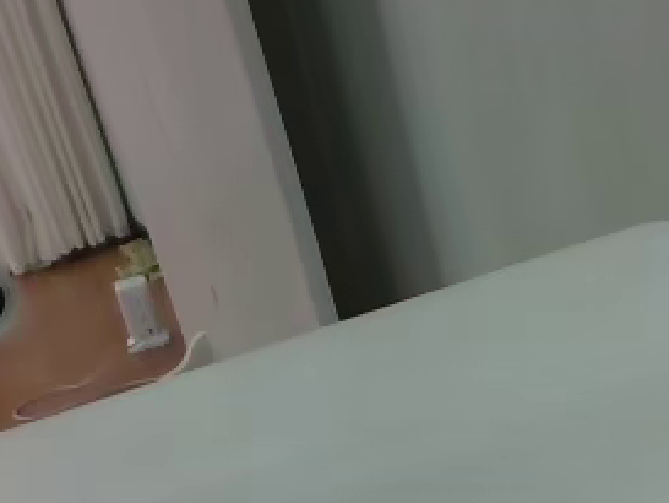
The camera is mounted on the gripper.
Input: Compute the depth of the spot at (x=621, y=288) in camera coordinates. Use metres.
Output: 0.908 metres or so.
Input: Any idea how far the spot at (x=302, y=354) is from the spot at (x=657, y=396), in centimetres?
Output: Around 26.2 centimetres, point to point.
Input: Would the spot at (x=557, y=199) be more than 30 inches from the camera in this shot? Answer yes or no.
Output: yes
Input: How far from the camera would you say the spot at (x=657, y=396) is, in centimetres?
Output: It's roughly 73.9 centimetres from the lens.
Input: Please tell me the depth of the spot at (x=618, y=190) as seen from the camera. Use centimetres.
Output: About 121.3 centimetres from the camera.
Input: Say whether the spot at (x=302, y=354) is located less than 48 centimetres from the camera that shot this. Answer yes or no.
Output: no
